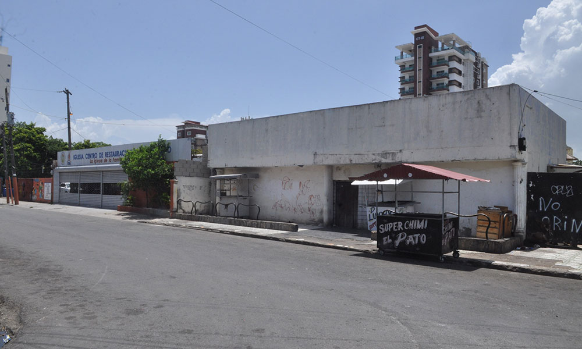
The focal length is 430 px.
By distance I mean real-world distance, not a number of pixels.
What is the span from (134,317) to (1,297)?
268 centimetres

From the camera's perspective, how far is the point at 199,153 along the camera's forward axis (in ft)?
85.7

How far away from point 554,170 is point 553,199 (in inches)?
175

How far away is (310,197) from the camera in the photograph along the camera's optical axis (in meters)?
18.8

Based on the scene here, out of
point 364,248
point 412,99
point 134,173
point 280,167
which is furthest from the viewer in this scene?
point 134,173

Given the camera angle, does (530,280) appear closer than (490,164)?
Yes

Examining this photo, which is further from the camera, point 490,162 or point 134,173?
point 134,173

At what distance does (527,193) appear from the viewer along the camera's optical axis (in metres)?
13.4

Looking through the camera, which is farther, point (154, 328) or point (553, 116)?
point (553, 116)

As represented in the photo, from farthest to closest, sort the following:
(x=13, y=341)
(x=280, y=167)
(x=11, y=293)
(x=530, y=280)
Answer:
(x=280, y=167), (x=530, y=280), (x=11, y=293), (x=13, y=341)

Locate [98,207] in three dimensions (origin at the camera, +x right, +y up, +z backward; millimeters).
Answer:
(-13902, -2377, -30766)

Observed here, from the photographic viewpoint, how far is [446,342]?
467cm

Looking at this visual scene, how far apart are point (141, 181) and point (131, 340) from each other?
20168 millimetres

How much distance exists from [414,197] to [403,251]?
5.47 m

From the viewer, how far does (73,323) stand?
530 cm

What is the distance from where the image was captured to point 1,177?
46.7 m

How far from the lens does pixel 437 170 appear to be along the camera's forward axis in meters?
10.7

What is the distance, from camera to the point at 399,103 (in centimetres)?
1568

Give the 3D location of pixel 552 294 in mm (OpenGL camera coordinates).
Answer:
(4450, -2049, -7258)

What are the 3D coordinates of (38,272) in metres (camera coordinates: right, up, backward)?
(-4.94, -1.91, -8.31)

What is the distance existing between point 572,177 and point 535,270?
5.07m

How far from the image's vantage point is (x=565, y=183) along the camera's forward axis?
12836 mm

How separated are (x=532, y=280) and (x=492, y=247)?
2.98 meters
